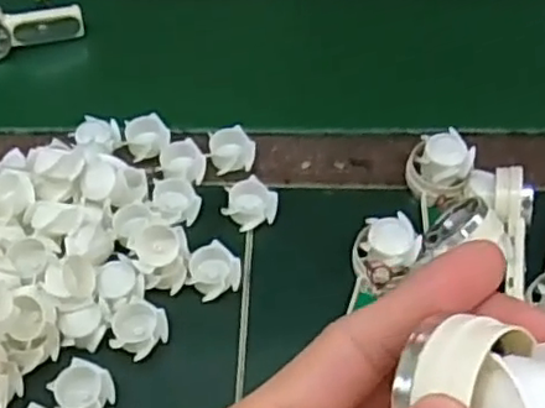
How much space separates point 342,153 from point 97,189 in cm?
15.7

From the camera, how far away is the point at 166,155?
478mm

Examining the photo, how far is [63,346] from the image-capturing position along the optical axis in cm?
41.6

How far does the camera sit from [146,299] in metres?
0.432

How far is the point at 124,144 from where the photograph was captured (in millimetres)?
496

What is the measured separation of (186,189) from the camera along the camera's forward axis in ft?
1.536

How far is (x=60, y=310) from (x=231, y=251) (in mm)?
101

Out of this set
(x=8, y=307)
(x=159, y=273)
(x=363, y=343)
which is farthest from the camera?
(x=159, y=273)

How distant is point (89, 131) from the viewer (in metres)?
0.490

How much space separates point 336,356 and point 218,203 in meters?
0.284

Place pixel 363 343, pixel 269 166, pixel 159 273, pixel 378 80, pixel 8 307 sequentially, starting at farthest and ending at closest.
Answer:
1. pixel 378 80
2. pixel 269 166
3. pixel 159 273
4. pixel 8 307
5. pixel 363 343

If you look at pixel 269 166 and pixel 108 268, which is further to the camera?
pixel 269 166

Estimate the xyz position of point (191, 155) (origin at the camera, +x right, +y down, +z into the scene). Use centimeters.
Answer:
(-5.1, -3.1, 48.3)

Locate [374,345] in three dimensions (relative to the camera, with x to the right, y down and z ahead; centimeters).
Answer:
(2.5, 3.5, 18.8)

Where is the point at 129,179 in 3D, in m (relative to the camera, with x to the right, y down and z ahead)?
(-0.086, -0.014, 0.456)

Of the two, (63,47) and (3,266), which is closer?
(3,266)

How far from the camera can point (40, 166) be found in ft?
1.437

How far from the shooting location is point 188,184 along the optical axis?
0.469 m

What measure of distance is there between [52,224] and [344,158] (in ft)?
0.612

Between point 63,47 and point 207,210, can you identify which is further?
point 63,47

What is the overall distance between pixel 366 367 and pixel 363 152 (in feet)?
1.033

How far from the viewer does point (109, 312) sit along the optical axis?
423 millimetres

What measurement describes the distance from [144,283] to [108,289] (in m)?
0.020
